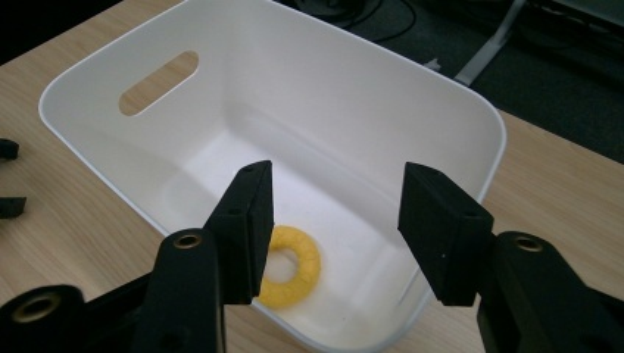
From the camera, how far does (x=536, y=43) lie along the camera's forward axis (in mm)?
1416

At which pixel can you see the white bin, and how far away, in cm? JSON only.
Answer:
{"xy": [455, 111], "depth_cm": 21.7}

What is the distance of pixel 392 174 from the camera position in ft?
0.99

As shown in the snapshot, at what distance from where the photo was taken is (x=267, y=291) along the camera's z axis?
0.27 metres

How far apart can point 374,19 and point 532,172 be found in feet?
4.41

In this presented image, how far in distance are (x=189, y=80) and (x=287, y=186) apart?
0.14m

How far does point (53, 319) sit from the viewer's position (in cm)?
5.2

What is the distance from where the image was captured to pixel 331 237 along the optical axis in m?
0.30

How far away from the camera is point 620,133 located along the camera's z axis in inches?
45.61

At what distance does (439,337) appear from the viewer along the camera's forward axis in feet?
0.85

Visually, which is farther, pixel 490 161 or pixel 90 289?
pixel 90 289

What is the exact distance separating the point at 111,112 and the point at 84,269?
5.88 inches

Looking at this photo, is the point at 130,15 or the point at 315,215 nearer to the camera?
the point at 315,215

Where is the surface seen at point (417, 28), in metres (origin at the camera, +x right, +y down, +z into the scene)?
(0.480, -0.671, 1.446)

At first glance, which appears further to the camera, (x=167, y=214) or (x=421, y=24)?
(x=421, y=24)

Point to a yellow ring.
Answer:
(293, 265)

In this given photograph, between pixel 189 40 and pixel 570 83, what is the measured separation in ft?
5.12

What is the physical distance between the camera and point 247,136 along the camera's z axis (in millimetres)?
364

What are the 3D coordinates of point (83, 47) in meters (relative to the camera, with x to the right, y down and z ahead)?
(-0.326, -0.183, 0.453)
